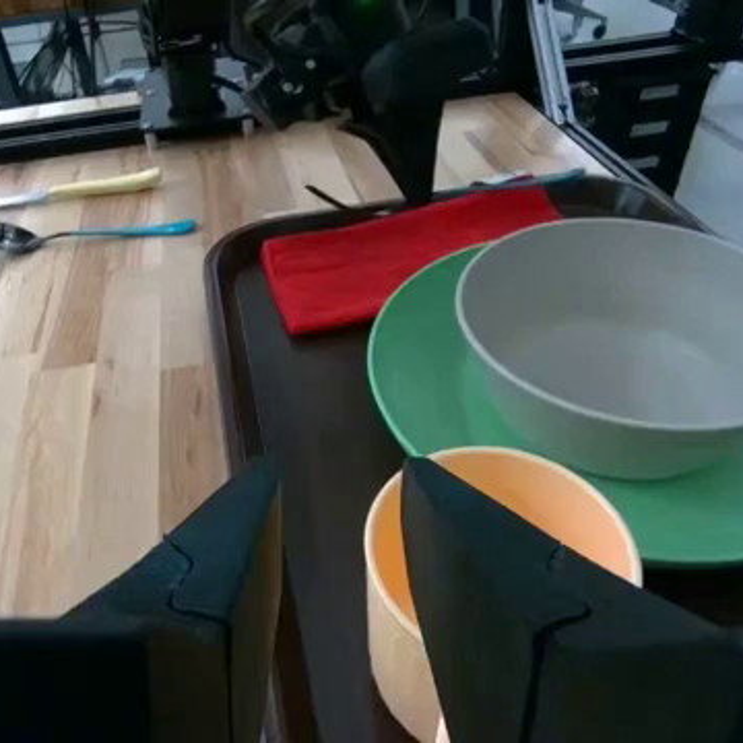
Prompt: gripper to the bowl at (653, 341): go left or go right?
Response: Right.

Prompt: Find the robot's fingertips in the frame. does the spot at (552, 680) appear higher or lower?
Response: Lower.

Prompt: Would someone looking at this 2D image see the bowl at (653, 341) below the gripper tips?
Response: No.

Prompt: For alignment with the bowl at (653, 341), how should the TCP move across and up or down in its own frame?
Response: 204mm right; 59mm down.

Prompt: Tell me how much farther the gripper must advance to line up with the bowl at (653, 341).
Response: About 281mm.

